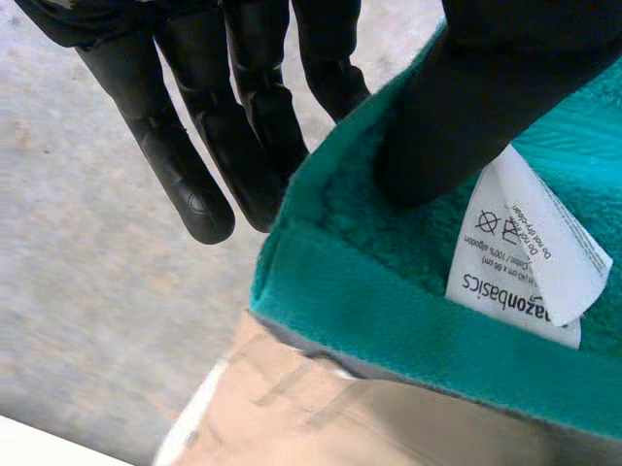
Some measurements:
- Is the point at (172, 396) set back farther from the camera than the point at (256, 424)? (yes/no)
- Yes
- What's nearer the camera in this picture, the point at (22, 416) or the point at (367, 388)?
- The point at (367, 388)
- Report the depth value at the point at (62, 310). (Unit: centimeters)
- 53 cm
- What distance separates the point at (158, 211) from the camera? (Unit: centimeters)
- 56 cm
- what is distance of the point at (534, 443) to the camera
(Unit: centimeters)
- 18 cm
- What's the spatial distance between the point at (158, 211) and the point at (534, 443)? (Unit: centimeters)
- 53 cm
